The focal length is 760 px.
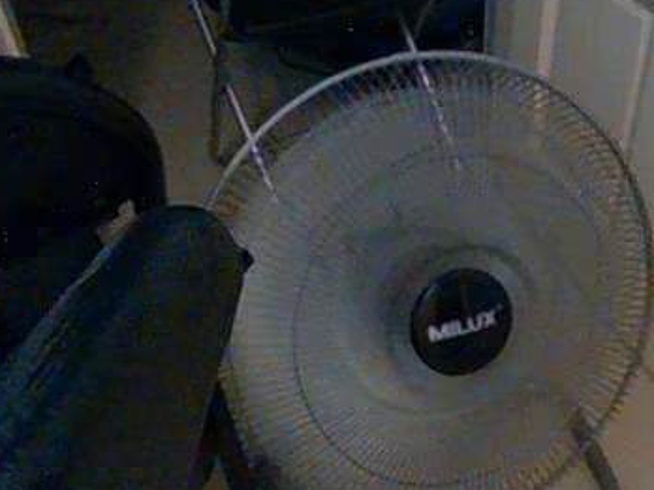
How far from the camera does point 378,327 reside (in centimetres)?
62.4

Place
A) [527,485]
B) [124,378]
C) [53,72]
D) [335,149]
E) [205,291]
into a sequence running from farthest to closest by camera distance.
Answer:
[527,485]
[335,149]
[53,72]
[205,291]
[124,378]

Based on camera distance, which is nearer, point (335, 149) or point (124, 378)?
point (124, 378)

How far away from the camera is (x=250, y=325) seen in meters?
0.615

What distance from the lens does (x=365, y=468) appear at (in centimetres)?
65.4

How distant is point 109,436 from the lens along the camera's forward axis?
0.233 ft

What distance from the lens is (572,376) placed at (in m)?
0.689

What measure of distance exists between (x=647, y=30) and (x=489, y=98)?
0.868 feet

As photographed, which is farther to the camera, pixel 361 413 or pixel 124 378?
pixel 361 413

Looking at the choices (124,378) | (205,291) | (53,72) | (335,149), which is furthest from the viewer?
(335,149)

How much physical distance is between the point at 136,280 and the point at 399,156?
0.544 meters

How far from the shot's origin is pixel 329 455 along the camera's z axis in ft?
2.115

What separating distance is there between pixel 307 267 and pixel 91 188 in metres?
0.232

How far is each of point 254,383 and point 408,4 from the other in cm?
63.3

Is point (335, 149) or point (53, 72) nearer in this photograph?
point (53, 72)

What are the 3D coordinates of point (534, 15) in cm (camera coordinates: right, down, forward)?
(27.6, -30.6, 97.6)

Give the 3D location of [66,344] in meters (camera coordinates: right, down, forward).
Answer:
(-0.023, 0.009, 0.073)

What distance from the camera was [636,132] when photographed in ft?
2.743

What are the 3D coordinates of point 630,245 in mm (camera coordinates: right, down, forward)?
(281, 0, 682)

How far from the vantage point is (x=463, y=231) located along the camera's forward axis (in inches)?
24.11

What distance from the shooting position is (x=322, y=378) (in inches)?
24.77

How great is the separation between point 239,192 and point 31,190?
0.223 metres

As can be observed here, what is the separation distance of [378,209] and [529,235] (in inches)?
5.08
